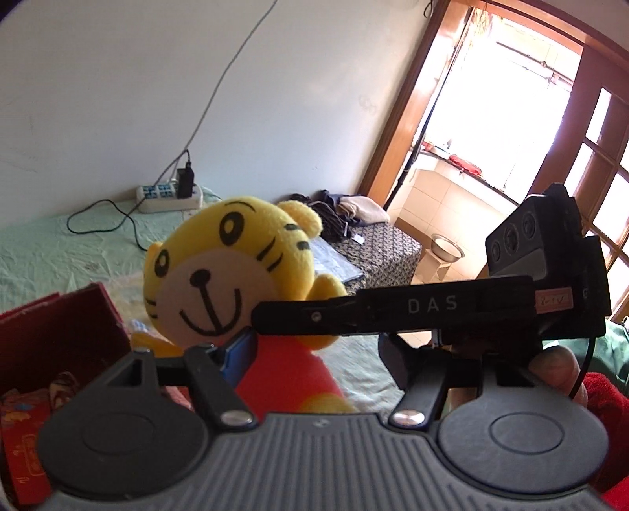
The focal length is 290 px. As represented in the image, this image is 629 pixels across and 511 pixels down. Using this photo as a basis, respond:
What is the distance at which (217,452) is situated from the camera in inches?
1.84

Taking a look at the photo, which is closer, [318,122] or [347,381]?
[347,381]

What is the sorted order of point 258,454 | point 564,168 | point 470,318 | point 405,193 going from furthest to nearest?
point 405,193 → point 564,168 → point 470,318 → point 258,454

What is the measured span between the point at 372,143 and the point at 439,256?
133.0cm

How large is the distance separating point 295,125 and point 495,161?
2028 millimetres

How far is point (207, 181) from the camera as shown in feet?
2.580

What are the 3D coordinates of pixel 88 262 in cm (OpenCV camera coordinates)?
(-43.3, 0.2, 40.8)

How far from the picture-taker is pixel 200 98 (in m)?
0.604

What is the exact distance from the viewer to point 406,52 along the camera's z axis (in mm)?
1094

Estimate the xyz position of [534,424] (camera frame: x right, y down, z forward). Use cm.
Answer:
(5.0, 3.9, 4.8)

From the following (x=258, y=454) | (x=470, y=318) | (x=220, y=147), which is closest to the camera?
(x=258, y=454)

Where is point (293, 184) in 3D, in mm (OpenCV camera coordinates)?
(-122, -301, 1111)

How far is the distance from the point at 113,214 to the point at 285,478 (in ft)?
2.299

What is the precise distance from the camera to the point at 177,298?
6.03 inches

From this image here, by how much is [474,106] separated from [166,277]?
267.7 cm

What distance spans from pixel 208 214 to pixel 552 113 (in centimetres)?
274.8

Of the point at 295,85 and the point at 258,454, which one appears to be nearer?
the point at 258,454

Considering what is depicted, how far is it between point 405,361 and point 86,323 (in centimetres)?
32.9

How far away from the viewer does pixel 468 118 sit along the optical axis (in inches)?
82.50

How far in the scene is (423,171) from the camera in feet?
8.224

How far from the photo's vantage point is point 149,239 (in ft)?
1.718

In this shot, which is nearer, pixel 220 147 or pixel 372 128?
pixel 220 147

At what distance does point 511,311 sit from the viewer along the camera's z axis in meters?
0.103
